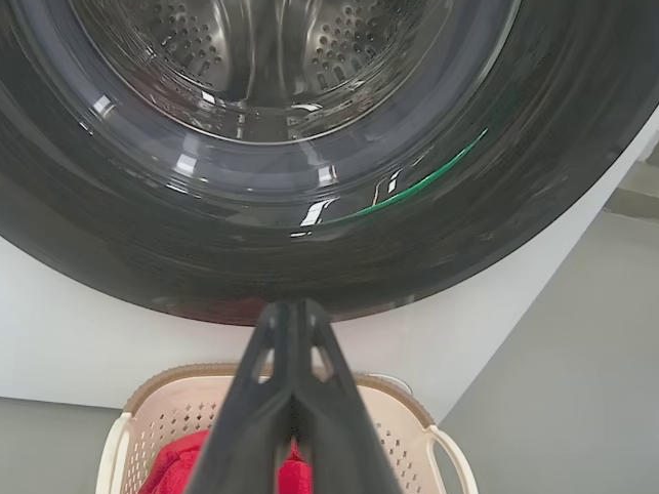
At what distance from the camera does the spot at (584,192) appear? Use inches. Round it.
About 13 in
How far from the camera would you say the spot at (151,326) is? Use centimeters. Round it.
About 43 cm
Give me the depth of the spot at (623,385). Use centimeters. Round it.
About 78 cm
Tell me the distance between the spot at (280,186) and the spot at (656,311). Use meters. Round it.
About 0.91 m
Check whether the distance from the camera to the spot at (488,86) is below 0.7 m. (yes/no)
Yes
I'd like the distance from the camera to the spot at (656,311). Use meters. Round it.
About 0.97 m
